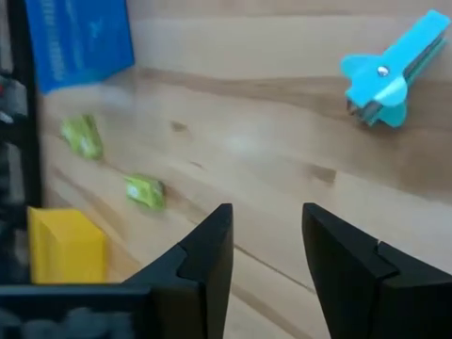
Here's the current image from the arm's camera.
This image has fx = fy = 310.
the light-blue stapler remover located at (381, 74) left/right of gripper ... right
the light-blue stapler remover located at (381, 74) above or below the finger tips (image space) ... above
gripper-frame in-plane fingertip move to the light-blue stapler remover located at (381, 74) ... 4.9 cm right / 4.7 cm up
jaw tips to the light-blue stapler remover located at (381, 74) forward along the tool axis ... 4.4 cm
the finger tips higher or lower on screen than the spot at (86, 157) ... lower
